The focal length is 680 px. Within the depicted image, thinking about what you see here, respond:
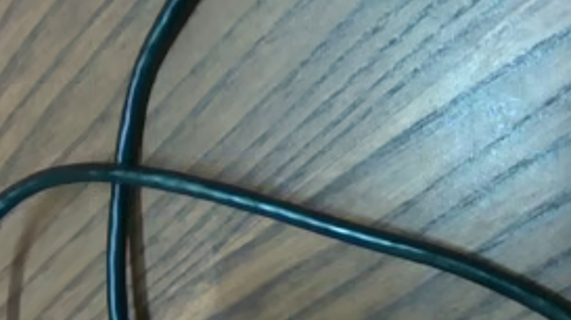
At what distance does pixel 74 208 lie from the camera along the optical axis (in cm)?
17.6

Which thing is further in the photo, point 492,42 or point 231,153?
point 231,153

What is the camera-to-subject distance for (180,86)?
0.16 m

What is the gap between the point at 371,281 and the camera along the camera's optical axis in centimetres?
14.4

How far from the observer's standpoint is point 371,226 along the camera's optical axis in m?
0.14

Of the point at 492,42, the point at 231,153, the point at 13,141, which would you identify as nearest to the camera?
the point at 492,42

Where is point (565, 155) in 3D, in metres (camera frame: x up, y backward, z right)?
(0.001, -0.127, 0.053)

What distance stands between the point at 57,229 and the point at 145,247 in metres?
0.03

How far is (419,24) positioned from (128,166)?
0.247 feet

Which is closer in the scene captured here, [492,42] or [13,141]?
[492,42]

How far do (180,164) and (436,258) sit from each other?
0.06 meters

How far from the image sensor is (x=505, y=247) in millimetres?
132

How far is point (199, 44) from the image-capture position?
0.16m

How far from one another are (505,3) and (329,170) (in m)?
0.05

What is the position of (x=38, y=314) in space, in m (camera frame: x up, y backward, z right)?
(-0.042, -0.182, -0.067)

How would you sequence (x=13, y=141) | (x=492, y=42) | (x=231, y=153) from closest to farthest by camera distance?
(x=492, y=42) < (x=231, y=153) < (x=13, y=141)

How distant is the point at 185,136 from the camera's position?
0.16m

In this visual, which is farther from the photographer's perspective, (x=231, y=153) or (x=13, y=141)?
(x=13, y=141)

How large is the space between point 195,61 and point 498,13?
6.8 cm

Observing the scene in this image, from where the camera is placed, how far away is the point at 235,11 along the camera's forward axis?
0.15 m

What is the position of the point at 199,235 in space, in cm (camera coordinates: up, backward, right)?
(-1.8, -16.1, -2.0)

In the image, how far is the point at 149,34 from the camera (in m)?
0.16

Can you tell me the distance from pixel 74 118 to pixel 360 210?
80 mm
